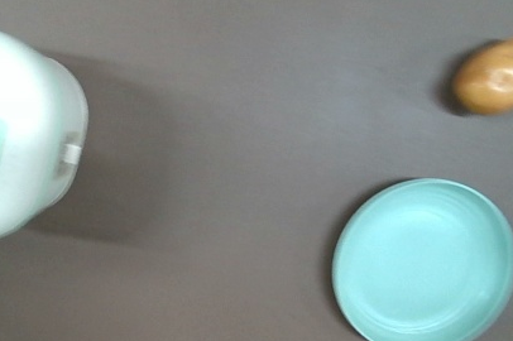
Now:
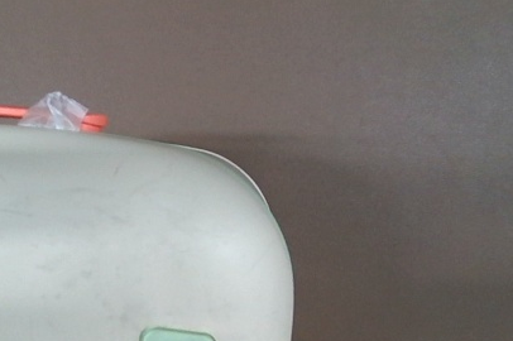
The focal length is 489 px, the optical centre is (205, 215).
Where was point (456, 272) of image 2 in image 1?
[206, 167]
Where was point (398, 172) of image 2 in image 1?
[178, 97]
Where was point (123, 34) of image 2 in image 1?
out of view
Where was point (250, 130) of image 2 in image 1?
[88, 54]
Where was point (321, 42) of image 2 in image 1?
[140, 4]
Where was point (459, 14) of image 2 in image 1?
[225, 4]
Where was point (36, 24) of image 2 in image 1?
out of view
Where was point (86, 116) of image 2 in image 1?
out of view
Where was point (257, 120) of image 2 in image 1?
[93, 48]
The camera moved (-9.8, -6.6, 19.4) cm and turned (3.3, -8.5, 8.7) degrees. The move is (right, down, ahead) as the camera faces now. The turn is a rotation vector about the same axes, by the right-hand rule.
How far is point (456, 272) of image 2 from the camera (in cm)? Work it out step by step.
Match in image 1: (206, 167)
Lens distortion: small
With the camera's turn undone = (206, 167) rotated by (-3.3, 8.5, -8.7) degrees = (273, 190)
Parallax in x = 273 - 456 = -183 px
Pixels from centre = 273 - 205 = 68 px
Depth = (focal length · move right - pixels from centre · move ahead) / parallax = (489 · (-9.8) - 68 · 19.4) / (-183) = (-4792.2 - 1319.2) / (-183) = -6111.4 / (-183) = 33.4 cm
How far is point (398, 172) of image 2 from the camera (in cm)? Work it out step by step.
Match in image 1: (178, 97)
Lens distortion: small
With the camera's turn undone = (178, 97) rotated by (-3.3, 8.5, -8.7) degrees = (235, 126)
Parallax in x = 235 - 398 = -163 px
Pixels from centre = 235 - 205 = 30 px
Depth = (focal length · move right - pixels from centre · move ahead) / parallax = (489 · (-9.8) - 30 · 19.4) / (-163) = (-4792.2 - 582) / (-163) = -5374.2 / (-163) = 33.0 cm
